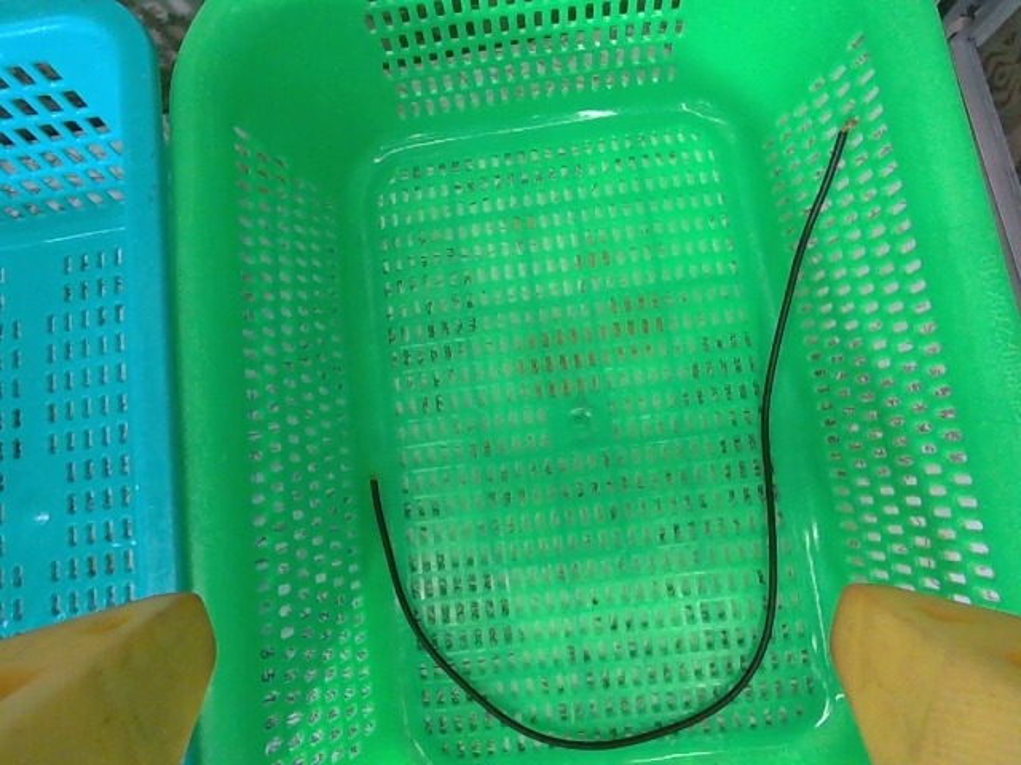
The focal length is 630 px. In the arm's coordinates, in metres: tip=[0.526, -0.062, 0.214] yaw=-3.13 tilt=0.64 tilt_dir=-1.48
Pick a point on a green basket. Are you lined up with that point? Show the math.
Green basket: at (487, 231)
Going straight down, the gripper lands at: (544, 543)
Error right in the picture ≈ -0.024 m
Error up in the picture ≈ 0.147 m
Picture right, in the arm's axes = (cos(yaw), sin(yaw)) = (cos(-3.13), sin(-3.13)) = (-1.000, -0.012)
Picture up, in the arm's axes = (-sin(yaw), cos(yaw)) = (0.012, -1.000)
Move = error right × picture right + error up × picture up = -0.024 × (-1.000, -0.012) + 0.147 × (0.012, -1.000) = (0.026, -0.147) m
New position = tip + move = (0.526, -0.062) + (0.026, -0.147) = (0.552, -0.209) m
Distance to move = √(0.026² + (-0.147)²) = 0.149 m
Lined up (within 0.02 m)? 0.149 ≥ 0.02, so no
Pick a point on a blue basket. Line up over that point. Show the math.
Blue basket: at (86, 447)
Going straight down, the gripper lands at: (544, 543)
Error right in the picture ≈ -0.222 m
Error up in the picture ≈ 0.048 m
Picture right, in the arm's axes = (cos(yaw), sin(yaw)) = (cos(-3.13), sin(-3.13)) = (-1.000, -0.012)
Picture up, in the arm's axes = (-sin(yaw), cos(yaw)) = (0.012, -1.000)
Move = error right × picture right + error up × picture up = -0.222 × (-1.000, -0.012) + 0.048 × (0.012, -1.000) = (0.223, -0.045) m
New position = tip + move = (0.526, -0.062) + (0.223, -0.045) = (0.749, -0.107) m
Distance to move = √(0.223² + (-0.045)²) = 0.227 m
Lined up to begin with (within 0.02 m)? 0.227 ≥ 0.02, so no
